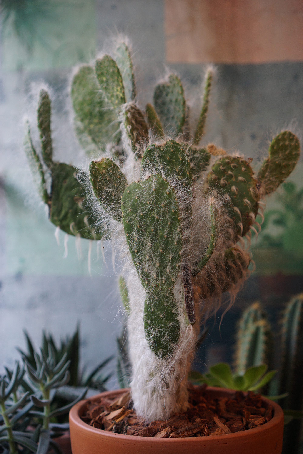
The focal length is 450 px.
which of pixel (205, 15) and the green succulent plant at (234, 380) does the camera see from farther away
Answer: Pixel (205, 15)
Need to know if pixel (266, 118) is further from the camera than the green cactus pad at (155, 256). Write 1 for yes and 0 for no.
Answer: 1
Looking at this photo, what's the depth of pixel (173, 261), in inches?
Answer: 14.7 in
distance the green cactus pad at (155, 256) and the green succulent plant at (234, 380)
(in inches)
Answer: 9.8 in
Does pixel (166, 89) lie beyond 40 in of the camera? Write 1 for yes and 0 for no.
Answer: 0
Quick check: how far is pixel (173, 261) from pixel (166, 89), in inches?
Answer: 8.6 in
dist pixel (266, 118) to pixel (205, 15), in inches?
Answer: 8.4 in
